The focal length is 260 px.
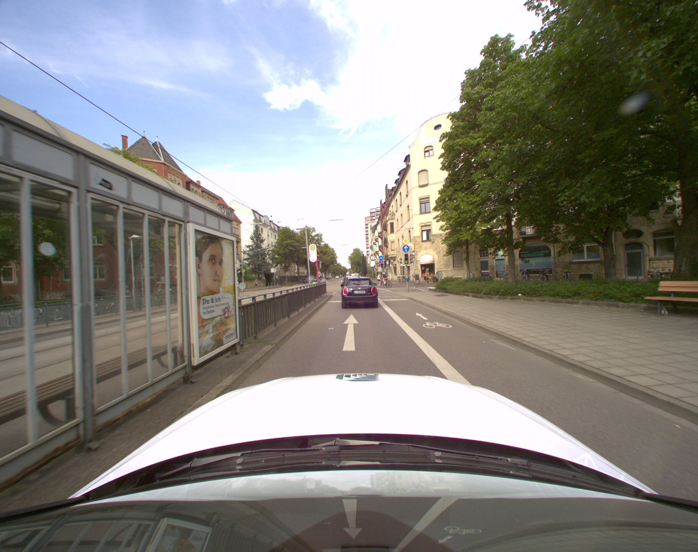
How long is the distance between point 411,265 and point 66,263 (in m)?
35.4

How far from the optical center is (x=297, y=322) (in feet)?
25.1

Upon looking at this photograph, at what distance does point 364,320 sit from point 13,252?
7.45 meters

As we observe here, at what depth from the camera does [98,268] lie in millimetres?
2241

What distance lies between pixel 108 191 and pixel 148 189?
0.52 metres

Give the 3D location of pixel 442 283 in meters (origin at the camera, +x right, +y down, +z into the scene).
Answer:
(6.20, 0.60, 18.30)

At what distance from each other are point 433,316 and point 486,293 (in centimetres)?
462

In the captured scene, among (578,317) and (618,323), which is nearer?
(618,323)

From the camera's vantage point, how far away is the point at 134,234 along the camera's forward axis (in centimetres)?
268

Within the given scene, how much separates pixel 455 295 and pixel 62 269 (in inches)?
585

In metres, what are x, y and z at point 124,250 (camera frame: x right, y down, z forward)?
(-2.19, -0.22, 2.50)

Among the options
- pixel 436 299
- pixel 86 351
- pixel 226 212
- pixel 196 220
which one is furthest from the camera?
pixel 436 299

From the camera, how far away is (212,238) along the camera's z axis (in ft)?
13.2

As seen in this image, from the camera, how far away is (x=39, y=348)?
1812 mm

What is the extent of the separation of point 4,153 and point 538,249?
36.7m

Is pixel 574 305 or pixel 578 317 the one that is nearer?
pixel 578 317

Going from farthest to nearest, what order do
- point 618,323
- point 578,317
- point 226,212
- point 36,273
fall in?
point 578,317
point 618,323
point 226,212
point 36,273

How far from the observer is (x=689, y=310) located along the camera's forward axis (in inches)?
252

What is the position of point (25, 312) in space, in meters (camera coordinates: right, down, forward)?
(-2.18, 0.25, 1.74)

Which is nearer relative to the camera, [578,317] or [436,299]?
[578,317]

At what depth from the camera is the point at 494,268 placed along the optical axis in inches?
1114

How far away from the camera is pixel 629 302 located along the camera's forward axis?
302 inches

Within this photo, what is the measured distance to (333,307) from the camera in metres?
12.1
